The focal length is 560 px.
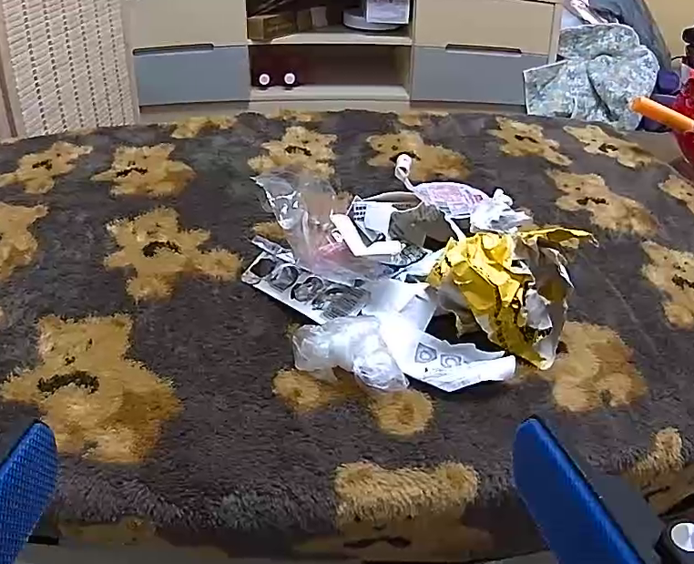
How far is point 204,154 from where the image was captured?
60.5 centimetres

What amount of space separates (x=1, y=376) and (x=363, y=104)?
158.5cm

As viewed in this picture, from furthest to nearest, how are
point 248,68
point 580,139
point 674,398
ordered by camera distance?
1. point 248,68
2. point 580,139
3. point 674,398

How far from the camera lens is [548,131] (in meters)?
0.71

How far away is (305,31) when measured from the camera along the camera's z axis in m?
1.66

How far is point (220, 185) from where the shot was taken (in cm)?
54.5

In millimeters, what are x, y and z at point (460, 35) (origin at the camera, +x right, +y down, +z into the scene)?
(366, -757, 1606)

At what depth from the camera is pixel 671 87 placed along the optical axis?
5.048 feet

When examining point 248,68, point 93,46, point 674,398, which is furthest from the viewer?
point 248,68

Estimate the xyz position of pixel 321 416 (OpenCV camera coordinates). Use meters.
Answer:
(-0.014, 0.079, 0.325)

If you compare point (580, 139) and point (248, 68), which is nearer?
point (580, 139)

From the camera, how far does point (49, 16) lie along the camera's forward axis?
817 mm

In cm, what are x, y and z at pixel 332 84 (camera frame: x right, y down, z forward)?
(-3.9, -65.0, 177.2)

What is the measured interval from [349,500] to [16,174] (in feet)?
1.74

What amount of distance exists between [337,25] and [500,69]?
0.55 m

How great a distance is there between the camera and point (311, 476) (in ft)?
0.96

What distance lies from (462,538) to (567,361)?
0.14 metres

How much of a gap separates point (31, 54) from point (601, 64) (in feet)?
5.58

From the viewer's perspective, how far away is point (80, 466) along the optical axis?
0.28m

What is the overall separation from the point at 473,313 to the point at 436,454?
0.10 meters

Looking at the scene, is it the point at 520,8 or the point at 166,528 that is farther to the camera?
the point at 520,8

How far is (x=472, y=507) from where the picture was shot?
29.9cm

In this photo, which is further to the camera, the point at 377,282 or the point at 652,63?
the point at 652,63
